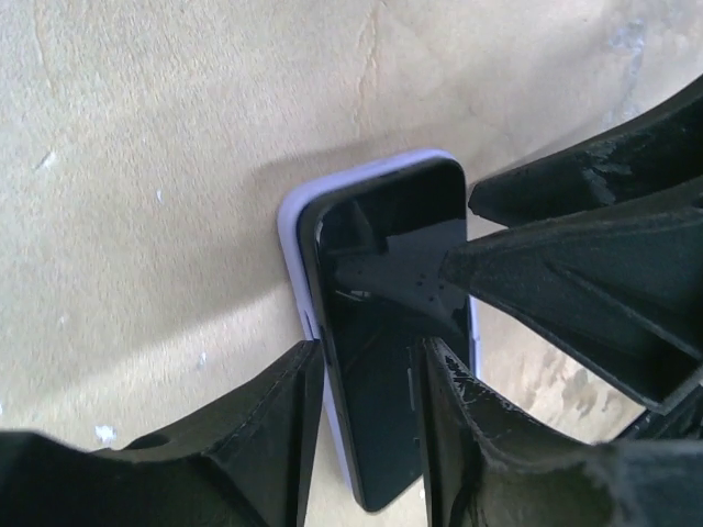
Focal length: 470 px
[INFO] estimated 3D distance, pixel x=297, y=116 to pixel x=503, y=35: 3.7 inches.
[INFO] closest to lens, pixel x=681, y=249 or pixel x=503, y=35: Pixel x=681, y=249.
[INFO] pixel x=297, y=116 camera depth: 6.2 inches.
